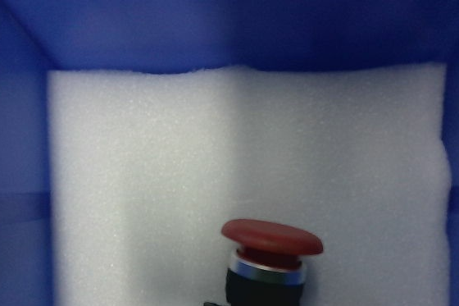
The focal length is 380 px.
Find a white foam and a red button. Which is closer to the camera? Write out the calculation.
White foam: pixel (208, 164), depth ≈ 16.6 cm
Red button: pixel (271, 238), depth ≈ 13.7 cm
Comparison: 13.7 < 16.6
Answer: red button
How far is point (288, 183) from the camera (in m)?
0.16
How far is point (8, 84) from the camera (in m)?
0.14
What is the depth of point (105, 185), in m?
0.17
